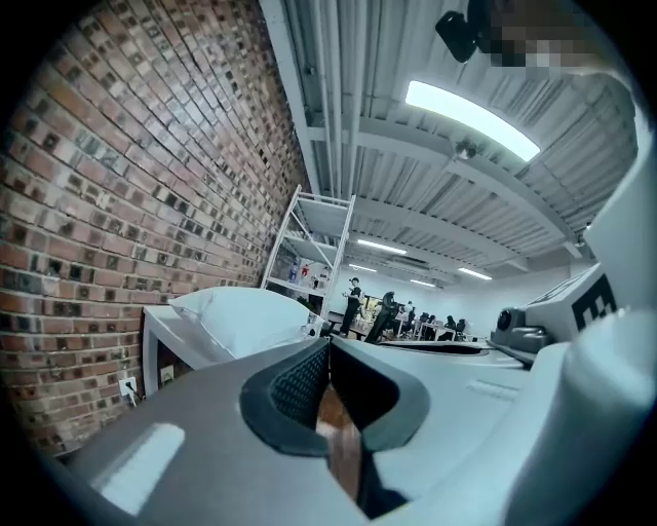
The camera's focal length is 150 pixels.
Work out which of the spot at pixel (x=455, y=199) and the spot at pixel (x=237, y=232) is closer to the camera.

spot at pixel (x=237, y=232)

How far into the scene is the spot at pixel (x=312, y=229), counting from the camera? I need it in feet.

7

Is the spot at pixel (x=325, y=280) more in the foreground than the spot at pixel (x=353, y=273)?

Yep.

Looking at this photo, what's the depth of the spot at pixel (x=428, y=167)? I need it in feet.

6

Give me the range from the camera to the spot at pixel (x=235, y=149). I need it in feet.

2

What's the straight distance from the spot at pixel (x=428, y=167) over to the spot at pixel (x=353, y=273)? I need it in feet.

11

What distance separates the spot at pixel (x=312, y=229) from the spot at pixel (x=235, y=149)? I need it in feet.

5

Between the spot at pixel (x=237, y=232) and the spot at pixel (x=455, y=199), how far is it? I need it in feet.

10

